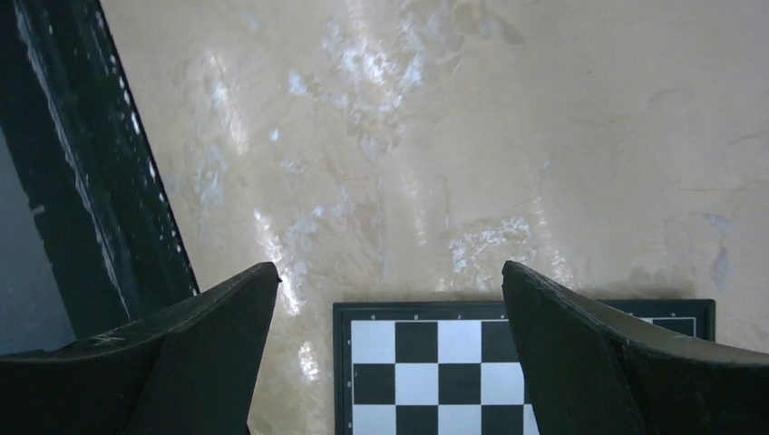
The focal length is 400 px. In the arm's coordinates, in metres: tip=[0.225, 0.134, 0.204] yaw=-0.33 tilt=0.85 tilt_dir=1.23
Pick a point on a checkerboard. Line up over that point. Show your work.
Checkerboard: pixel (425, 355)
Going straight down, the gripper lands at: (388, 260)
Offset right in the image ≈ 0.031 m
Offset up in the image ≈ -0.078 m
Image right, in the arm's axes = (cos(yaw), sin(yaw)) = (cos(-0.33), sin(-0.33)) = (0.946, -0.324)
Image up, in the arm's axes = (-sin(yaw), cos(yaw)) = (0.324, 0.946)
Move = offset right × image right + offset up × image up = 0.031 × (0.946, -0.324) + (-0.078) × (0.324, 0.946) = (0.004, -0.084) m
New position = tip + move = (0.225, 0.134) + (0.004, -0.084) = (0.229, 0.050) m
Distance to move = √(0.004² + (-0.084)²) = 0.084 m
Lined up before the move (within 0.02 m)? 0.084 ≥ 0.02, so no
